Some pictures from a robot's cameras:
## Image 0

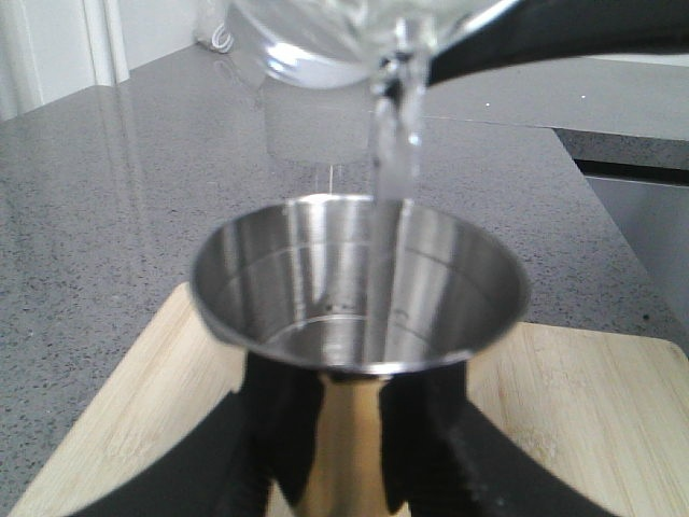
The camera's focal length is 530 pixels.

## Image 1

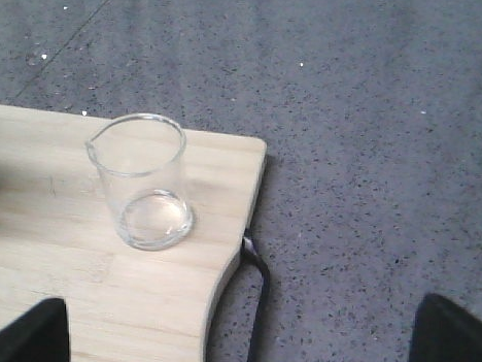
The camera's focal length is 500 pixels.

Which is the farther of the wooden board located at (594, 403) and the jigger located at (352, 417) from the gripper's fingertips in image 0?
the wooden board
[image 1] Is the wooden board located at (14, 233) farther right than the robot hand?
no
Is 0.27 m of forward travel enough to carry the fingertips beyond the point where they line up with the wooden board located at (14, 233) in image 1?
yes
